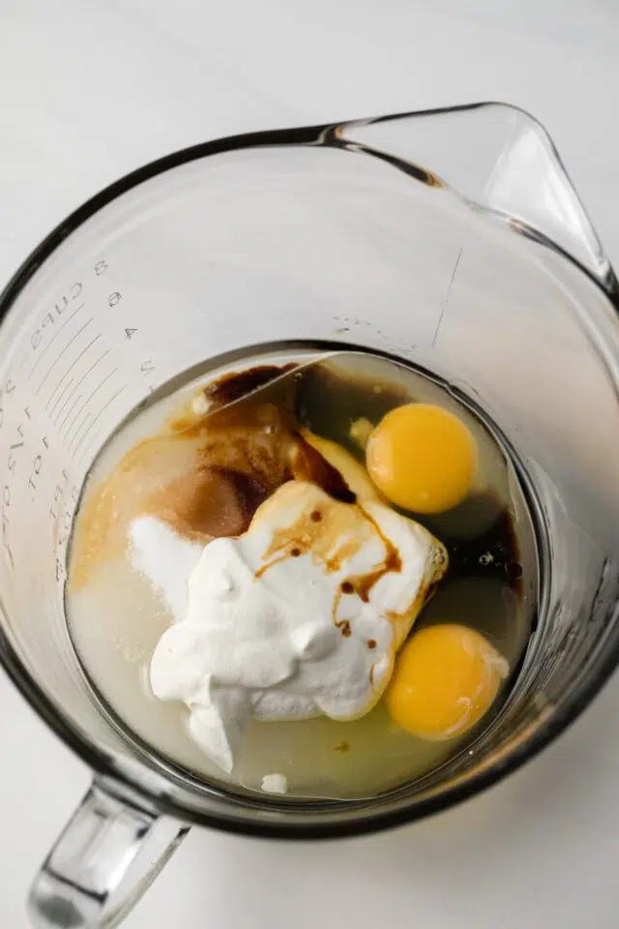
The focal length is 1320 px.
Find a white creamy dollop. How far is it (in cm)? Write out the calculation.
Position in the image: (284, 612)
Edge pixels: (151, 675), (438, 542)
Span in the image = √((438 - 151)² + (675 - 542)²) = 316 px
Real span ≈ 9.5 cm
Distance from the camera = focal length · real span / span in the image = 1320 · 9.5 / 316 = 39.7 cm
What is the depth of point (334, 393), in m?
0.451
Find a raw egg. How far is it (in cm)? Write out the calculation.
Position in the image: (444, 681)
Edge pixels: (398, 725), (486, 641)
Span in the image = √((486 - 398)² + (725 - 641)²) = 122 px
Real span ≈ 3.7 cm
Distance from the camera = focal length · real span / span in the image = 1320 · 3.7 / 122 = 40.0 cm
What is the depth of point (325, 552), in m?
0.405
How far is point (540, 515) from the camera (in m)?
0.439
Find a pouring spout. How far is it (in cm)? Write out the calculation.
Position in the image: (491, 170)
Edge pixels: (348, 122), (613, 275)
Span in the image = √((613 - 348)² + (275 - 122)²) = 306 px
Real span ≈ 8.4 cm
Distance from the camera = focal length · real span / span in the image = 1320 · 8.4 / 306 = 36.2 cm
